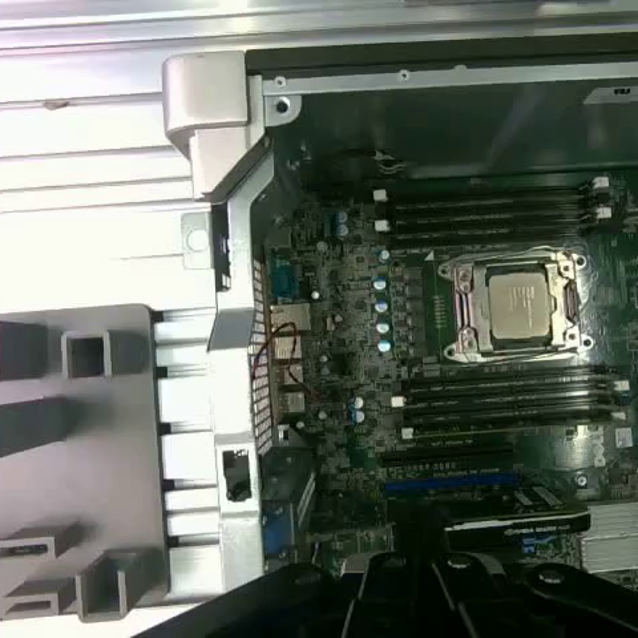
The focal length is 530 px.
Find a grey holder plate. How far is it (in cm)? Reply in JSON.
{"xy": [40, 439], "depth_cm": 33.7}
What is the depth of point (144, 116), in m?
0.377
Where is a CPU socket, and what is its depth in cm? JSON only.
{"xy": [516, 307], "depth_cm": 35.3}
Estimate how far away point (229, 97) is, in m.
0.208
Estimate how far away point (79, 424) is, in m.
0.362
